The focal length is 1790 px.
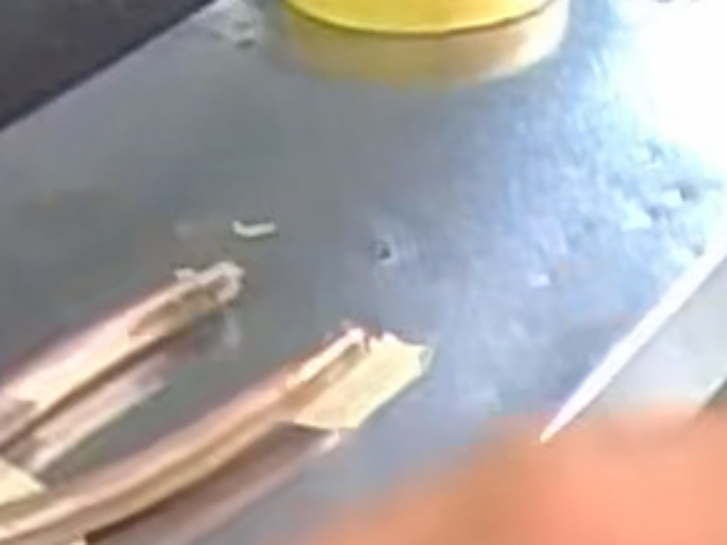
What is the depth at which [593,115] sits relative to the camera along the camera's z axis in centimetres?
56.5

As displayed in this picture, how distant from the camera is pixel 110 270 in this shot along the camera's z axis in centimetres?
50.7

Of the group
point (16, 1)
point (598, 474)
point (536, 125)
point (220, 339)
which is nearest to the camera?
point (598, 474)

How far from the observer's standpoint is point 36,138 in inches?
22.08

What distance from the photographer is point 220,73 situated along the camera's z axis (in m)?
0.60

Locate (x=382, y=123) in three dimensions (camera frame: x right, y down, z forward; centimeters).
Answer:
(0.6, -4.8, 57.6)

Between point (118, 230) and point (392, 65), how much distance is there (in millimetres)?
137

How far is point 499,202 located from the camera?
52.4 cm

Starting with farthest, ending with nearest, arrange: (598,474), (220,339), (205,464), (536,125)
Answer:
1. (536,125)
2. (220,339)
3. (205,464)
4. (598,474)

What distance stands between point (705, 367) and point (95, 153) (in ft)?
0.63

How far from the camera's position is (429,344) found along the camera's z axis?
471mm

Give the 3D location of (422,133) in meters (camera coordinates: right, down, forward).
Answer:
(0.019, -0.044, 0.572)

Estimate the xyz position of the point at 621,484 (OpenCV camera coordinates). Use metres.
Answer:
(0.043, 0.036, 0.299)

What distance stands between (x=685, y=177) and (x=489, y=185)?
0.06m

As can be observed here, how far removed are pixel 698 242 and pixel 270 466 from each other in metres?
0.15

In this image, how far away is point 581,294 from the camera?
491mm

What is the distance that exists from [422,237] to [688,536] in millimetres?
230

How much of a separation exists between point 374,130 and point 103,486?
196 mm

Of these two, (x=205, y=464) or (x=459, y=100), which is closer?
(x=205, y=464)

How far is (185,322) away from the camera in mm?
476

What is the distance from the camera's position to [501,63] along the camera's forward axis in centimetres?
61.6

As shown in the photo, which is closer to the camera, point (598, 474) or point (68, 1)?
point (598, 474)

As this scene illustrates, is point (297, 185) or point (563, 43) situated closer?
point (297, 185)
